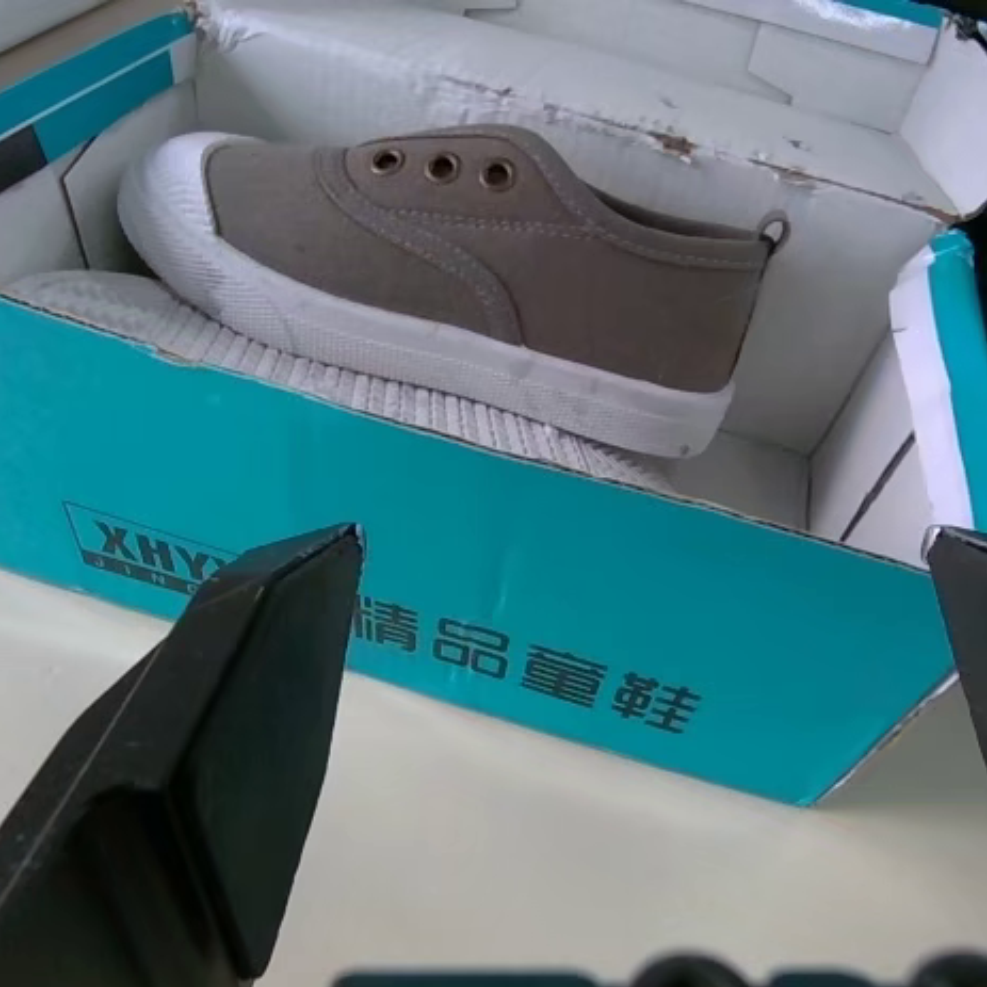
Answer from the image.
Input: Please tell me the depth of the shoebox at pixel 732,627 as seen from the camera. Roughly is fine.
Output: I'd estimate 15 centimetres.
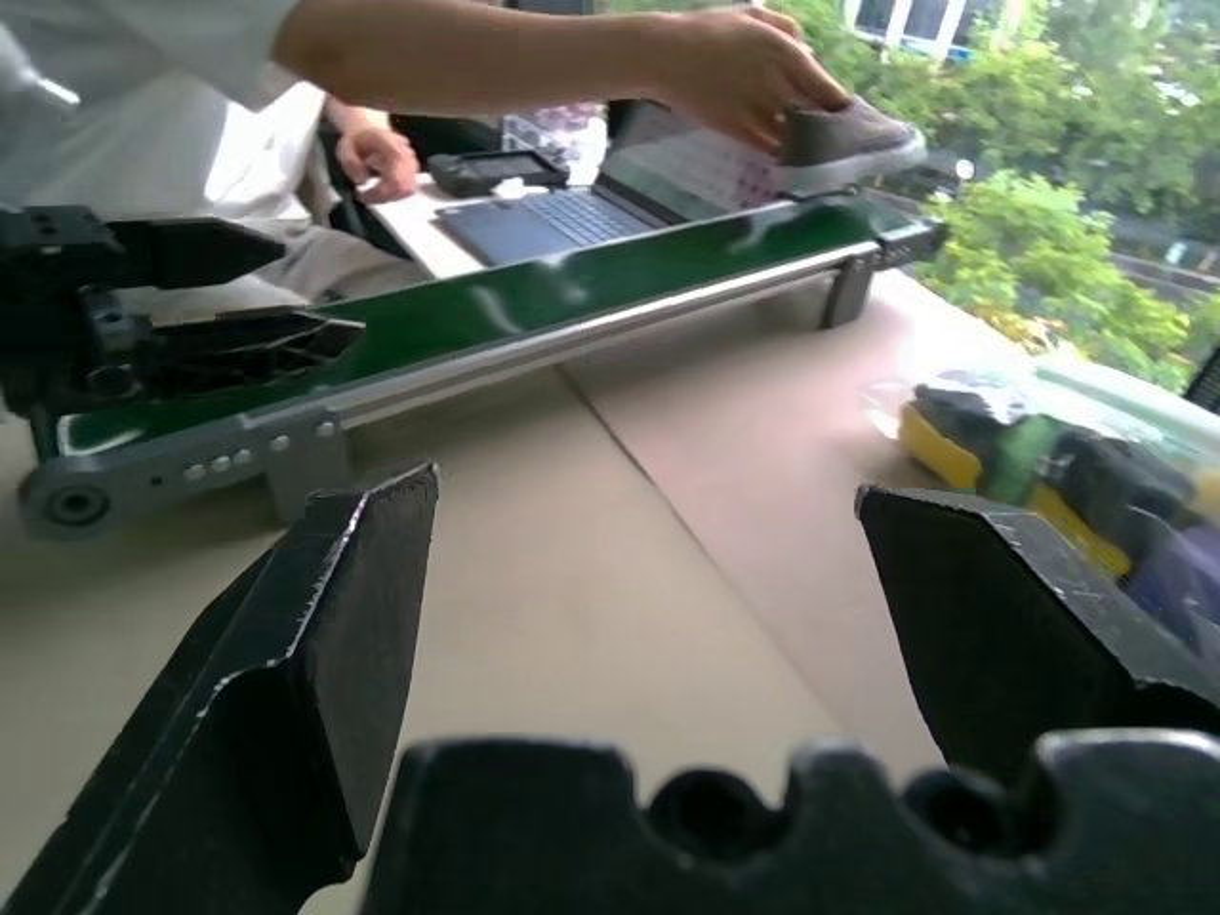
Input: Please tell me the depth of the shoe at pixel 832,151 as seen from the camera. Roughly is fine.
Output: I'd estimate 45 centimetres.
